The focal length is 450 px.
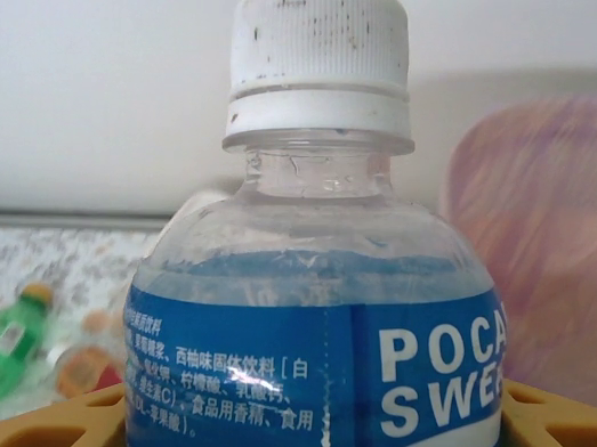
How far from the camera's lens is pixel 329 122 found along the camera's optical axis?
0.240 feet

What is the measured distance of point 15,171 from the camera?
60.0 cm

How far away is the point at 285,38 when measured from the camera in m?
0.075

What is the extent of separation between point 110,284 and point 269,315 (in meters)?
0.559

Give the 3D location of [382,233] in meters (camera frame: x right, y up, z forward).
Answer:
(0.013, -0.002, 0.070)

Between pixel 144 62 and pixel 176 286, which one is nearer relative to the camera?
pixel 176 286

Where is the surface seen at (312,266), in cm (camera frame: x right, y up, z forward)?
(0.2, -0.6, 6.3)

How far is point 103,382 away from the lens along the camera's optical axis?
1.417 feet

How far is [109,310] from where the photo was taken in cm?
54.3

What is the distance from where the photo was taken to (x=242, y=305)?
6.0 cm

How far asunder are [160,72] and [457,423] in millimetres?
447

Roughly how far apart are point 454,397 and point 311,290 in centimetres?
2.5

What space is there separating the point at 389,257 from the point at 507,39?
38.6cm

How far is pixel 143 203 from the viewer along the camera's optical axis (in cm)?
63.1

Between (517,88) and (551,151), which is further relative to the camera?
(517,88)

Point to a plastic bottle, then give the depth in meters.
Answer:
(317,339), 0.057 meters

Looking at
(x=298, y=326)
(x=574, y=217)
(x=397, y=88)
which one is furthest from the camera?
(x=574, y=217)

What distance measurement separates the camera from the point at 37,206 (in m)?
0.666
